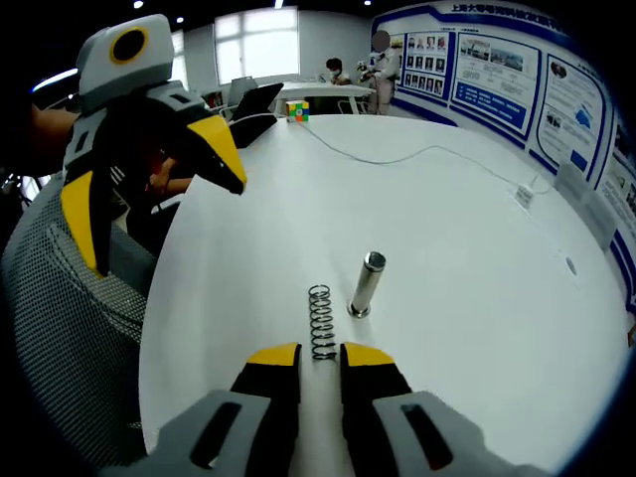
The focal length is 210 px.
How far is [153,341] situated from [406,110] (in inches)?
151.56

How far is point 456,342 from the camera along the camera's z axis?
0.400 feet

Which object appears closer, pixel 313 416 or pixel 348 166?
pixel 313 416

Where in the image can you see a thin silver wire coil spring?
(320, 320)

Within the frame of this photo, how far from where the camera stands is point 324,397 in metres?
0.10

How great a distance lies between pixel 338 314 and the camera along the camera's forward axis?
0.472 ft

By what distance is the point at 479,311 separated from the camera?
0.449 ft

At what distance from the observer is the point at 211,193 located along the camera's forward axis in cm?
25.5

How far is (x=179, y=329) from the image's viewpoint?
12.7cm

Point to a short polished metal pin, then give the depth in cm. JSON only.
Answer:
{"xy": [365, 283], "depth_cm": 11.2}

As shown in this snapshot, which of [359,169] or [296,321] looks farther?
[359,169]

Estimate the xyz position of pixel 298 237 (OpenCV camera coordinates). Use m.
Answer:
(-0.022, -0.008, 0.196)

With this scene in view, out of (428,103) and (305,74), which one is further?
(305,74)

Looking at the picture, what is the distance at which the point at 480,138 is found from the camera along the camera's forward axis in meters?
0.60

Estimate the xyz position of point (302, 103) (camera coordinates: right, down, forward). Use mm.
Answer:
(-52, -382, 470)

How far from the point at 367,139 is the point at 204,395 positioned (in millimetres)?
471

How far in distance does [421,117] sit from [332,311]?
3422 millimetres

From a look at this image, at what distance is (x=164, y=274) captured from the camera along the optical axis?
162mm

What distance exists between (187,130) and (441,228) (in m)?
0.24
